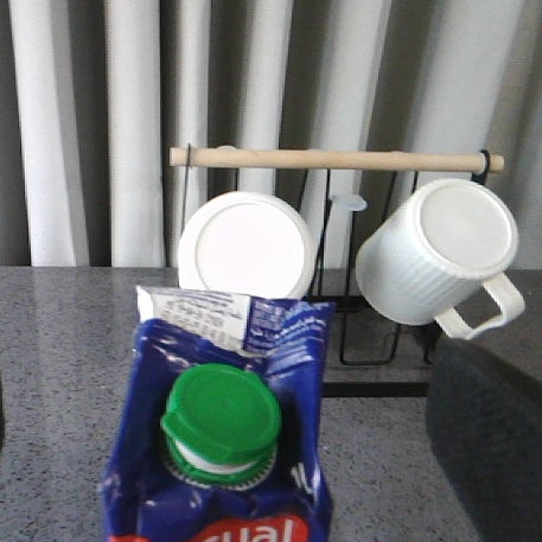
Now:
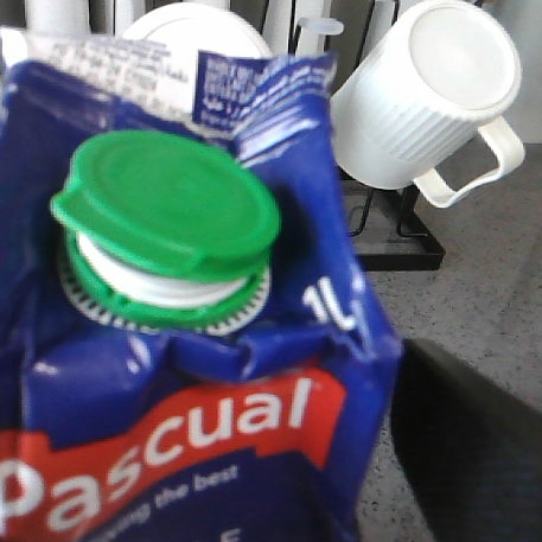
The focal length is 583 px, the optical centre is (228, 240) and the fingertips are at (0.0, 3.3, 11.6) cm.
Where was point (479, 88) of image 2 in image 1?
[482, 251]
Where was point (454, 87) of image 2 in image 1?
[460, 251]
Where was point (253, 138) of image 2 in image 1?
[278, 359]
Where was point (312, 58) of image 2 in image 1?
[317, 309]
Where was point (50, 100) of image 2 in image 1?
[162, 342]
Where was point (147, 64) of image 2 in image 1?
[218, 309]
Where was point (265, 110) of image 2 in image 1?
[286, 342]
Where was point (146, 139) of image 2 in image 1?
[212, 372]
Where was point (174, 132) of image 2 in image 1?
[230, 359]
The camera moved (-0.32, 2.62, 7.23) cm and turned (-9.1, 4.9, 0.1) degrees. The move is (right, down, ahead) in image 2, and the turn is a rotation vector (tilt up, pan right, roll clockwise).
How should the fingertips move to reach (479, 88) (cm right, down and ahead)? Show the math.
Same point in image 1: (482, 251)
Lens distortion: small
Corrected for the turn = (482, 251) rotated by (9.1, -4.9, -0.1) degrees = (427, 159)
Parallax in y = 159 − 88 = 71 px
Pixels from centre = 159 − 240 = -81 px
Depth = (focal length × move down − pixels from centre × move ahead) / parallax = (583 × 2.62 − (-81) × 7.23) / 71 = (1527.46 − (-585.63)) / 71 = 2113.09 / 71 = 29.8 cm
Right of the camera = (x − centre x) × depth / focal length = (479 − 228) × 29.8 / 583 = 12.8 cm
Down from the camera = (y − centre y) × depth / focal length = (88 − 240) × 29.8 / 583 = -7.8 cm
Offset = (right, down, depth) − fingertips = (12.8, -7.8, 29.8) − (0.0, 3.3, 11.6) = (12.8, -11.1, 18.2) cm
Between the fingers? no
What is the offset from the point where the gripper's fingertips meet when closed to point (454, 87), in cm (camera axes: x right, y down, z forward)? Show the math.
Same point in image 1: (460, 251)
Lens distortion: small
Corrected for the turn = (460, 251) rotated by (9.1, -4.9, -0.1) degrees = (406, 159)
Parallax in y = 159 − 87 = 72 px
Pixels from centre = 159 − 240 = -81 px
Depth = (focal length × move down − pixels from centre × move ahead) / parallax = (583 × 2.62 − (-81) × 7.23) / 72 = (1527.46 − (-585.63)) / 72 = 2113.09 / 72 = 29.3 cm
Right of the camera = (x − centre x) × depth / focal length = (454 − 228) × 29.3 / 583 = 11.4 cm
Down from the camera = (y − centre y) × depth / focal length = (87 − 240) × 29.3 / 583 = -7.7 cm
Offset = (right, down, depth) − fingertips = (11.4, -7.7, 29.3) − (0.0, 3.3, 11.6) = (11.4, -11.0, 17.7) cm
Between the fingers? no
